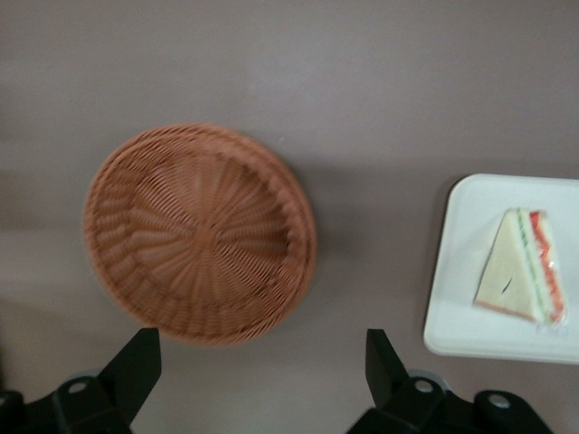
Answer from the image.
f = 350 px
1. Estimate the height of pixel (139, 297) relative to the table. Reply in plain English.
It's 3.9 cm up.
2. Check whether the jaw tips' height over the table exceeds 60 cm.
no
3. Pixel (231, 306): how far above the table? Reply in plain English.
Its height is 2.1 cm.
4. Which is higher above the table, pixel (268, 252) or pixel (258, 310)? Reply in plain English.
It's pixel (258, 310).
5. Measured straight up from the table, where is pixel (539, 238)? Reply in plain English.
Its height is 2.3 cm.
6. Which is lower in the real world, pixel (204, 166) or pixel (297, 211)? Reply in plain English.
It's pixel (204, 166).
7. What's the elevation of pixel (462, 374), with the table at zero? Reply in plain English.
Its height is 0.0 cm.
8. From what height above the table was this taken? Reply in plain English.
It's 46.1 cm up.
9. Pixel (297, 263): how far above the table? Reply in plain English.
It's 4.5 cm up.
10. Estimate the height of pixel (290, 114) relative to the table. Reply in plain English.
Its height is 0.0 cm.
